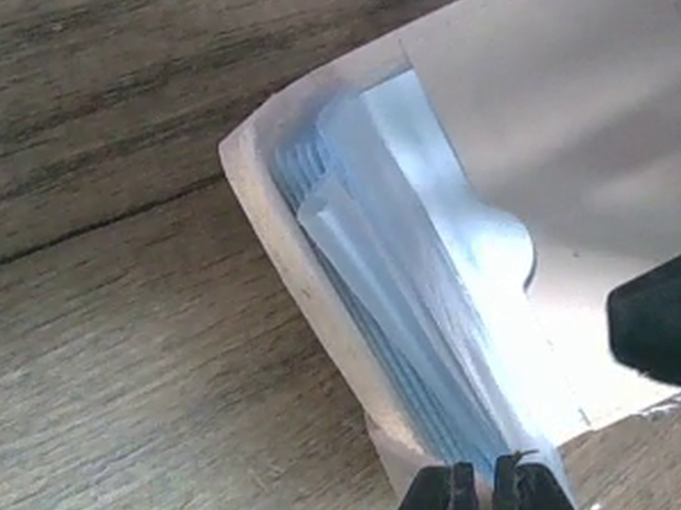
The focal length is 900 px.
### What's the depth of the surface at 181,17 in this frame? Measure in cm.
17.5

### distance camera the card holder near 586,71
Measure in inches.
6.9

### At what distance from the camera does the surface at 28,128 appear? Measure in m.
0.164

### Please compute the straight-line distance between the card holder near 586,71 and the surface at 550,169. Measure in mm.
22

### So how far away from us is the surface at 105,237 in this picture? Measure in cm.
17.0

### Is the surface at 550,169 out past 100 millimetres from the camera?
Yes.

